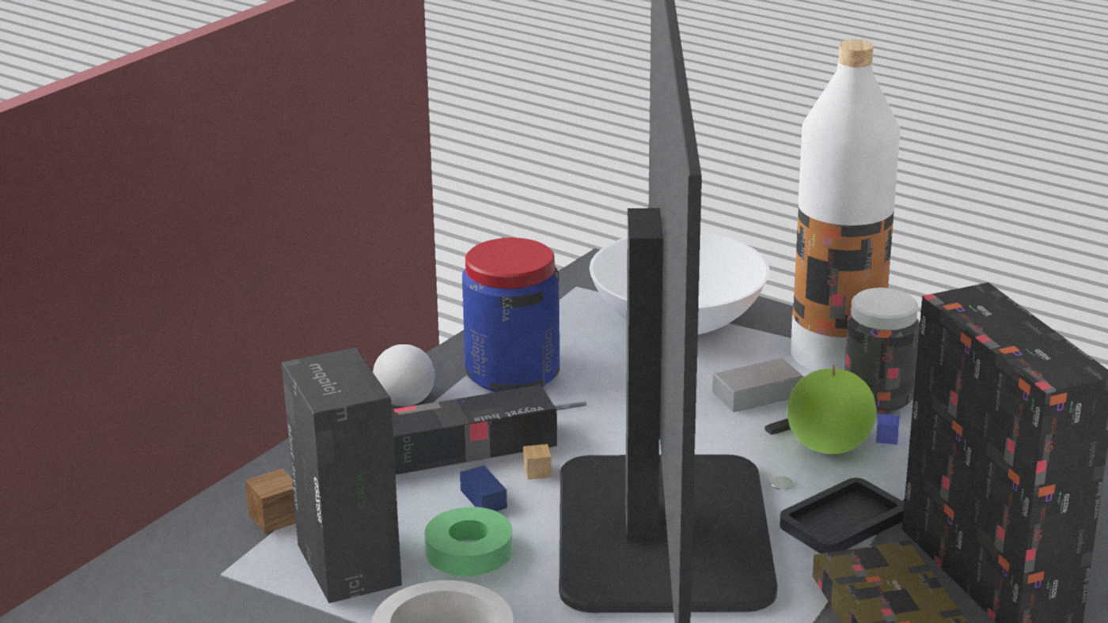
- 3D distance between the coin located at (x=781, y=483) and the box located at (x=472, y=428): 0.27 m
- line length point (x=883, y=505) to the ball located at (x=405, y=374): 0.44 m
- straight-line distance point (x=840, y=49) to the bottle located at (x=843, y=206): 0.14 m
- sensor-to-bottle located at (x=843, y=206) distance: 1.72 m
- estimated depth of the coin located at (x=781, y=483): 1.62 m
- point (x=840, y=49) compared to point (x=587, y=232), nearer: Point (x=840, y=49)
- dist point (x=587, y=232) to point (x=782, y=326): 2.02 m
